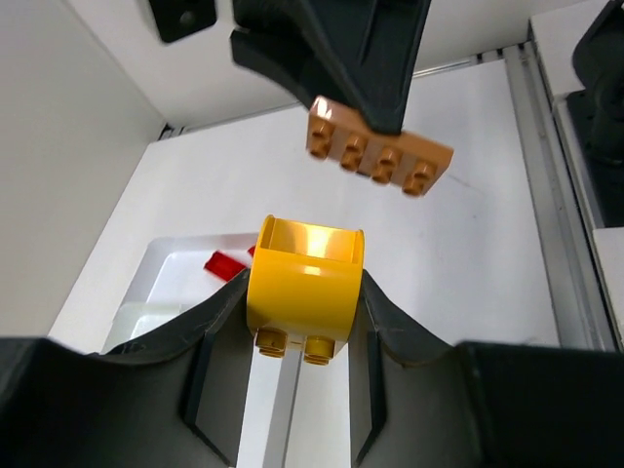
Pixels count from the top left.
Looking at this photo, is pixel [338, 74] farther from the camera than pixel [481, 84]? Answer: no
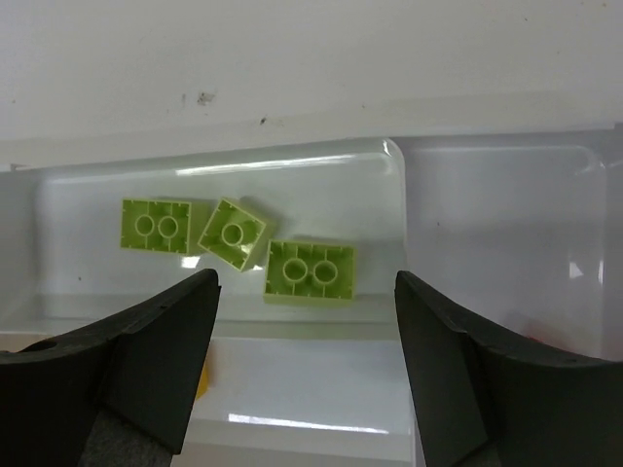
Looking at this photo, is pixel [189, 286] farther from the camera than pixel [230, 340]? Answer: no
